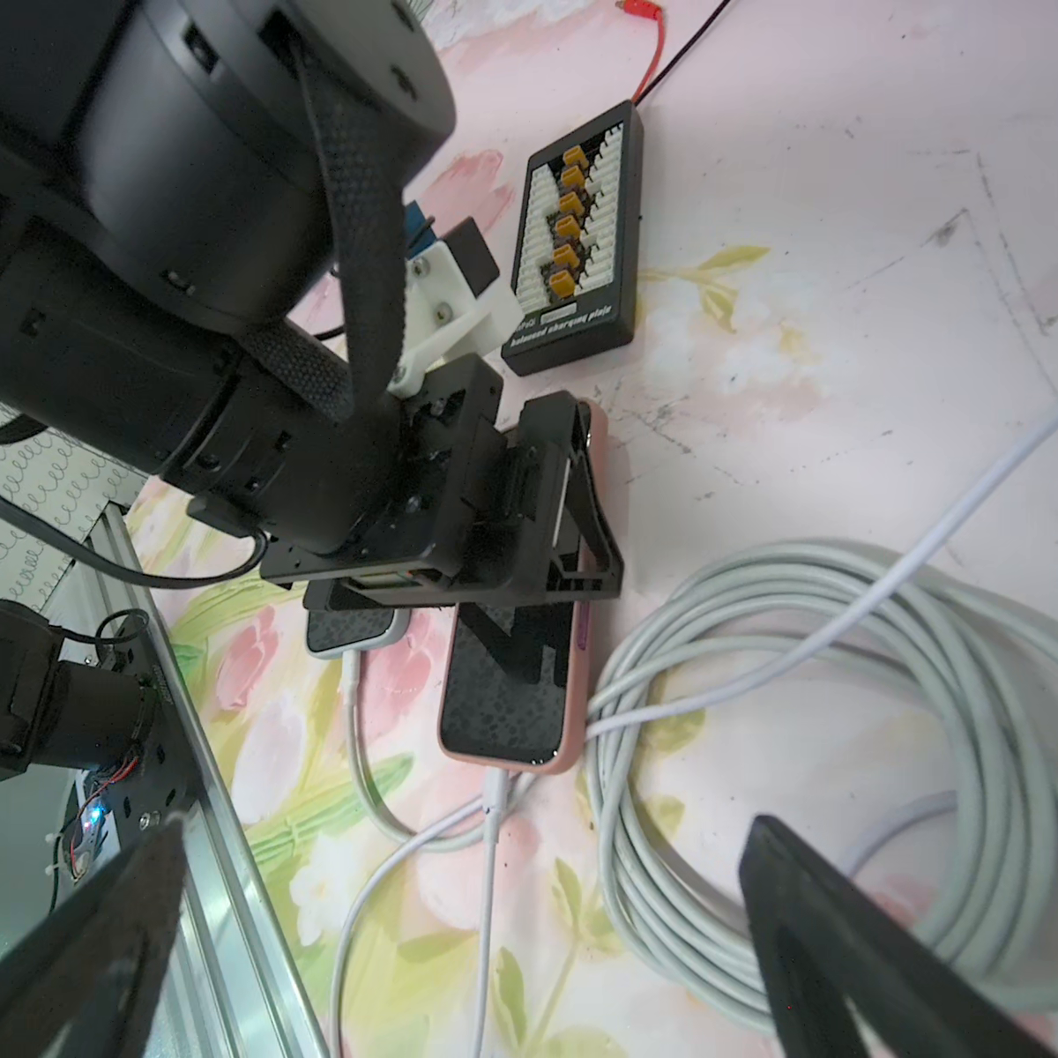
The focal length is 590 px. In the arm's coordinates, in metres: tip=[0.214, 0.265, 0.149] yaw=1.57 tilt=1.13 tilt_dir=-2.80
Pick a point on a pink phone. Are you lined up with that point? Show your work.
Pink phone: pixel (517, 677)
Spot straight below the gripper: (708, 885)
Gap right in the image ≈ -0.051 m
Gap up in the image ≈ 0.066 m
Image right, in the arm's axes = (cos(yaw), sin(yaw)) = (cos(1.57), sin(1.57)) = (0.001, 1.000)
Image up, in the arm's axes = (-sin(yaw), cos(yaw)) = (-1.000, 0.001)
Move = gap right × image right + gap up × image up = -0.051 × (0.001, 1.000) + 0.066 × (-1.000, 0.001) = (-0.066, -0.051) m
New position = tip + move = (0.214, 0.265) + (-0.066, -0.051) = (0.148, 0.214) m
Length of the move = √((-0.066)² + (-0.051)²) = 0.083 m
Lined up (within 0.02 m)? 0.083 ≥ 0.02, so no
